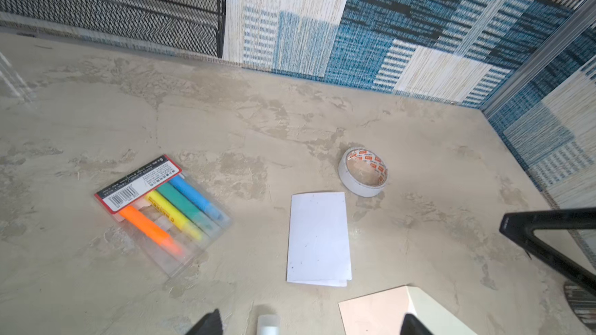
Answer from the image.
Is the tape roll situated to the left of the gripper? no
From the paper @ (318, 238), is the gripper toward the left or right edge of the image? left
